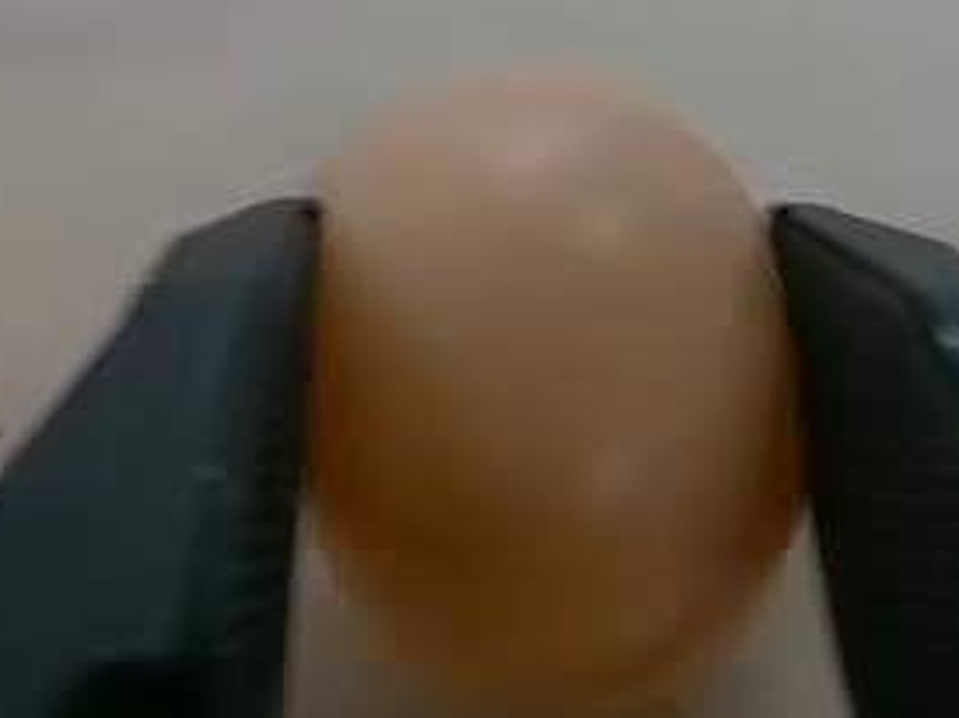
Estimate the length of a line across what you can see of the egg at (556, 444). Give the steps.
True size ≈ 4.4 cm
Opposite edges: (556, 78), (556, 709)
Apparent size = 709 - 78 = 631 px
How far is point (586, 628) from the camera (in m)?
0.088
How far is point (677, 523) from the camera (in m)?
0.088
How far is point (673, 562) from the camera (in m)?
0.088
